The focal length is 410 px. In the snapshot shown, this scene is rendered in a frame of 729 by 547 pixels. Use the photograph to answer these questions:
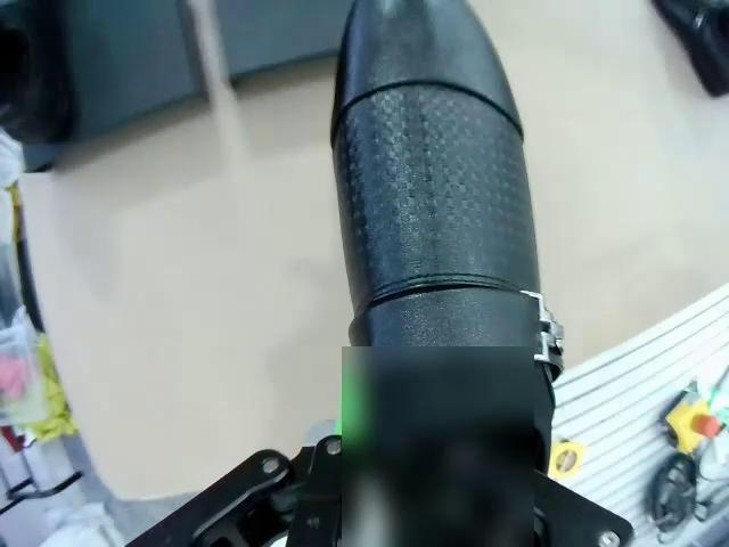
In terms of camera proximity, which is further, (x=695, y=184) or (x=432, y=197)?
(x=695, y=184)

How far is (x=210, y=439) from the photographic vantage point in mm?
383

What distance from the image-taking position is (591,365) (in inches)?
22.02

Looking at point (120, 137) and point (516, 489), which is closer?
point (516, 489)

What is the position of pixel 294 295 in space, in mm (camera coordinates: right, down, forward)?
(-70, 15, 392)

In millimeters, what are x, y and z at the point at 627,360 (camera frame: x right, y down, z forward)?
(414, 128, 564)

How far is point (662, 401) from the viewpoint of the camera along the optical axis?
1.868 feet

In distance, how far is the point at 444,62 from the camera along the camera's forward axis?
5.02 inches

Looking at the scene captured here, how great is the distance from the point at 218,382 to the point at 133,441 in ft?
0.418

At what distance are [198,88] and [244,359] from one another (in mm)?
260

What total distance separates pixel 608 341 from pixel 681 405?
12.40 inches

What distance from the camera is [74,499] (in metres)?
1.210

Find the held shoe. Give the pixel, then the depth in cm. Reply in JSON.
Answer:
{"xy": [434, 195], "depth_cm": 12.1}

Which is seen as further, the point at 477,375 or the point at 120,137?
the point at 120,137

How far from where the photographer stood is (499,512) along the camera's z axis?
80mm

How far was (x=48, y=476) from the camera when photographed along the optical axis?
46.68 inches

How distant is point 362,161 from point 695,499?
90.5cm

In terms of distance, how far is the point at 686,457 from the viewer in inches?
21.88
